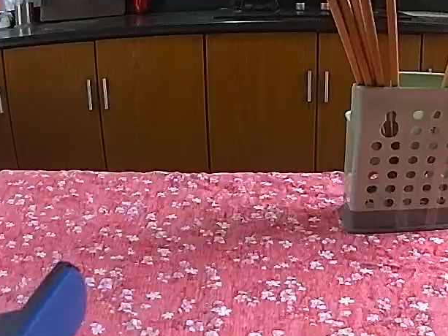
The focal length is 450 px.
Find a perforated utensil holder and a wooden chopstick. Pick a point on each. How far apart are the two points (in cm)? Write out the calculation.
Perforated utensil holder: at (418, 135), depth: about 39.6 cm
Wooden chopstick: at (393, 66), depth: about 36.6 cm
Difference across the image: about 6.6 cm
Depth difference = 39.6 - 36.6 = 3.0 cm
Distance = sqrt(difference across the image^2 + depth difference^2) = sqrt(6.6^2 + 3.0^2) = 7.2 cm
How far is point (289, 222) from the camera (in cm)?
44.9
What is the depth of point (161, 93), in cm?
152.7
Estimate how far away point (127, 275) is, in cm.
35.4
